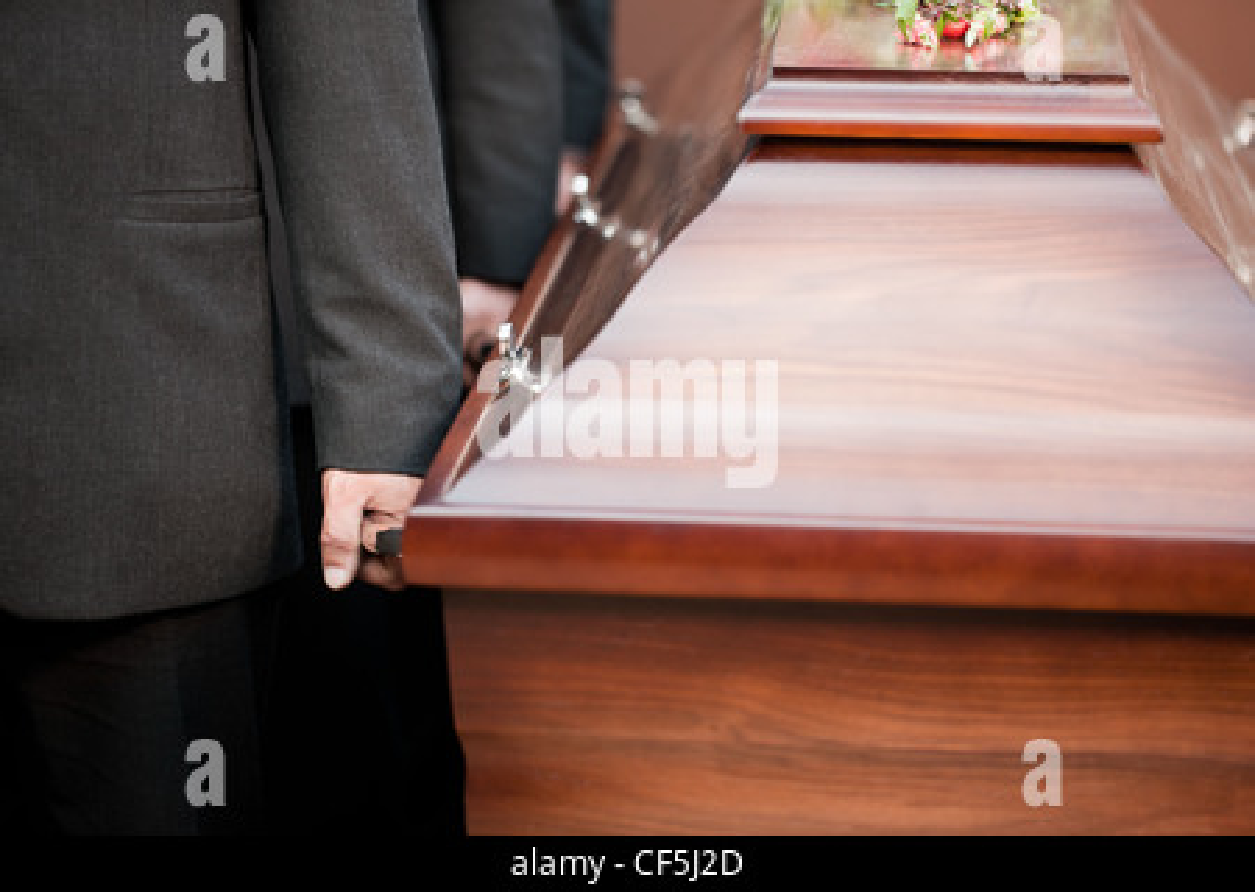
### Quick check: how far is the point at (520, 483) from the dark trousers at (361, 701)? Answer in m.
Approx. 0.84 meters.

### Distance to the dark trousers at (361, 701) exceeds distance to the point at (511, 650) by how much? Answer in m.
Approx. 0.75 meters.

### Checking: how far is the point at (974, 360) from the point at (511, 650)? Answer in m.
Approx. 0.37 meters.

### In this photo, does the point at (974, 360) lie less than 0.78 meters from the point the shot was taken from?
No.

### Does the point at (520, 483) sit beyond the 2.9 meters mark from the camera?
No.

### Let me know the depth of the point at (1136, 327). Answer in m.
Approx. 1.69 meters.

